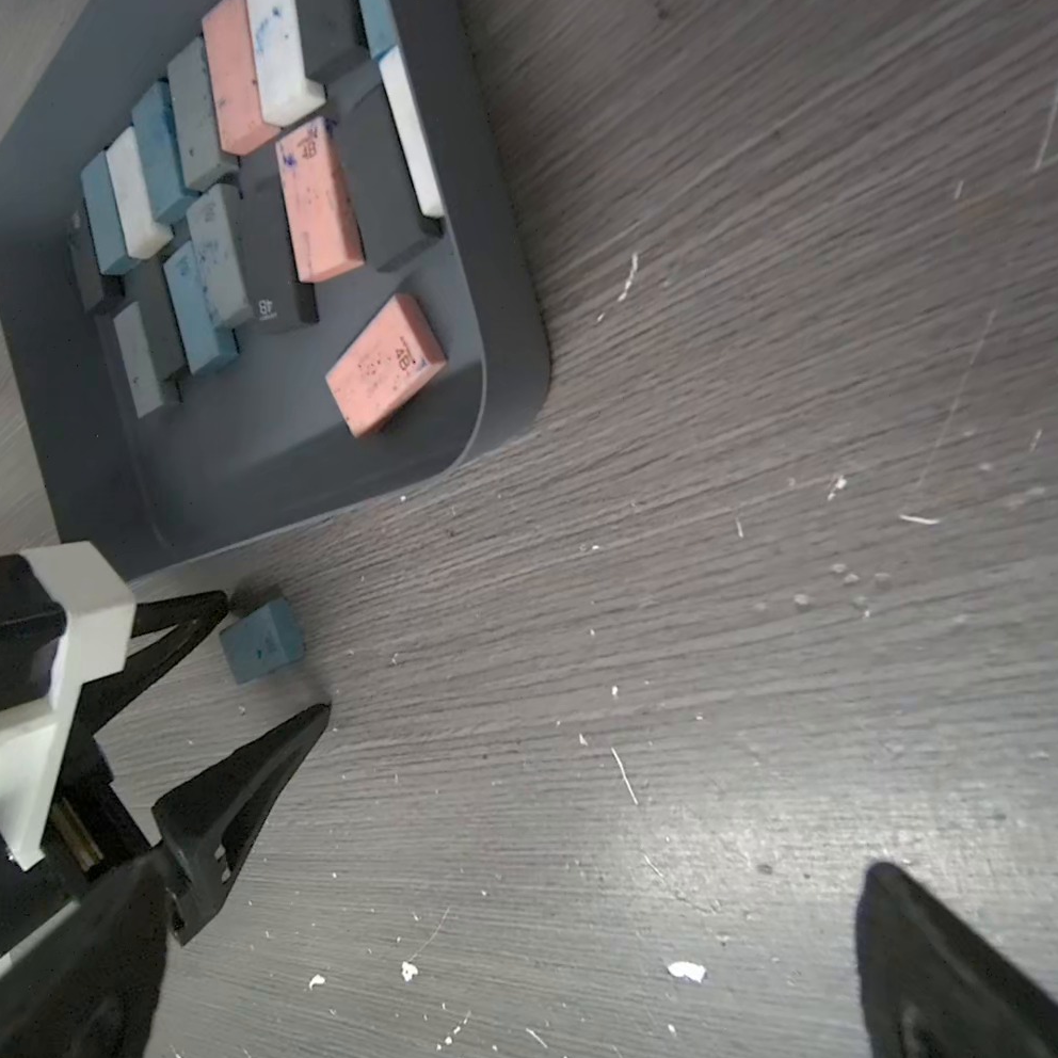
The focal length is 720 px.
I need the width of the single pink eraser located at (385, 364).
2.9 centimeters
